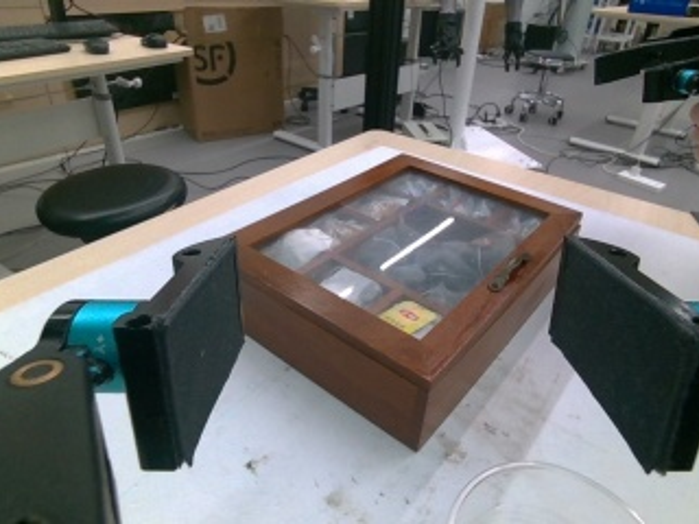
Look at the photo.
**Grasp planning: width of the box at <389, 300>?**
That'd be about 19.9cm.

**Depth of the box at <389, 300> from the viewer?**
Estimated at 31.6cm.

